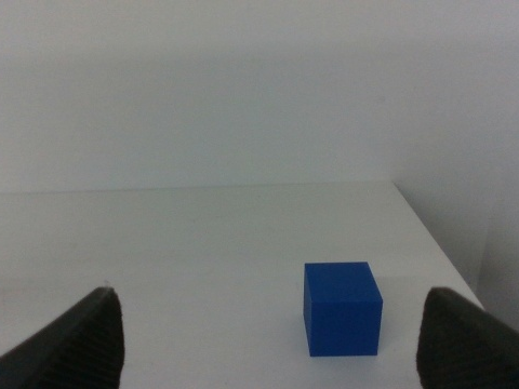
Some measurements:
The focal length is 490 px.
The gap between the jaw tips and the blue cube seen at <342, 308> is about 0.23 metres.
